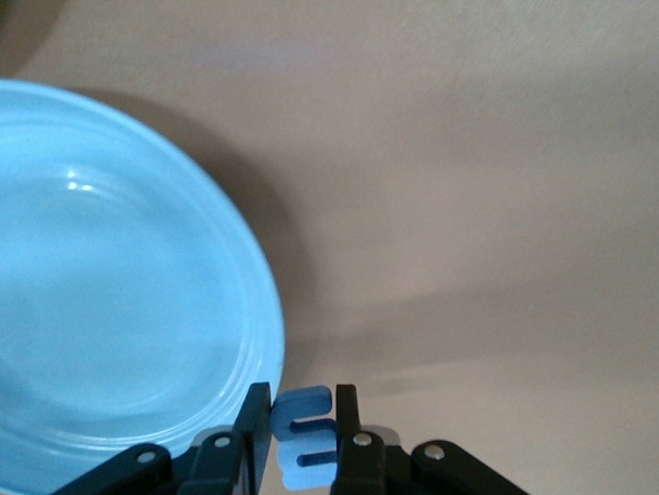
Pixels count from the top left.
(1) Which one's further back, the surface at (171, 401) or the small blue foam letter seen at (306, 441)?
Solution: The farther one is the surface at (171, 401).
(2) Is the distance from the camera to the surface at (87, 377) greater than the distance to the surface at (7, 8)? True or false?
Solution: true
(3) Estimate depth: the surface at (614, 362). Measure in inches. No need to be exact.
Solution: Approximately 8 inches.
